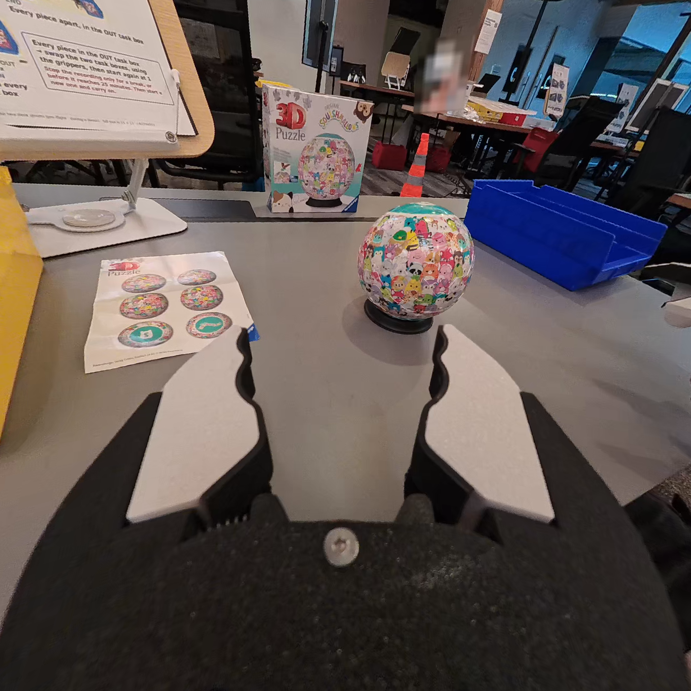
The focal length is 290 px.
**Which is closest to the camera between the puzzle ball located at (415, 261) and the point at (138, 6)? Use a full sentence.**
In this photo, of the puzzle ball located at (415, 261) and the point at (138, 6), the one closer to the camera is the puzzle ball located at (415, 261).

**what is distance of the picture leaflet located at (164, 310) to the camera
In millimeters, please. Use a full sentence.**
In this image, the depth of the picture leaflet located at (164, 310) is roughly 322 millimeters.

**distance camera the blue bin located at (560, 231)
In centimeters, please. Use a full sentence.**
In this image, the depth of the blue bin located at (560, 231) is roughly 48.1 centimeters.

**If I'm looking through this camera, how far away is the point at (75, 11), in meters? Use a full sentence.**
From the lens, the point at (75, 11) is about 0.309 meters away.

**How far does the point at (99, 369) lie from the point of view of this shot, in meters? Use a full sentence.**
Relative to the camera, the point at (99, 369) sits at a depth of 0.251 meters.

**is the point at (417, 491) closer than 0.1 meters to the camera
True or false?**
false

